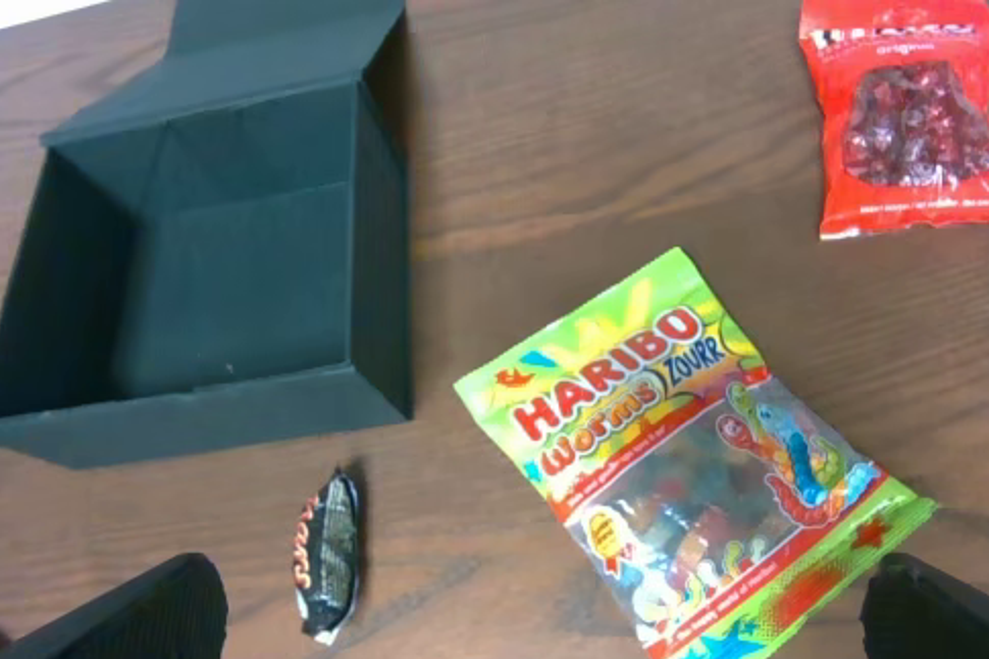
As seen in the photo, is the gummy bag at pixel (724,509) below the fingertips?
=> no
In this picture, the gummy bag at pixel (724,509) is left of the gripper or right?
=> right
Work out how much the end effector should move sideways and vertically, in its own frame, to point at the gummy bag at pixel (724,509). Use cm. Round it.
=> right 8 cm, then down 11 cm
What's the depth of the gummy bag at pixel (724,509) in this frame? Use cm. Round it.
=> 29 cm
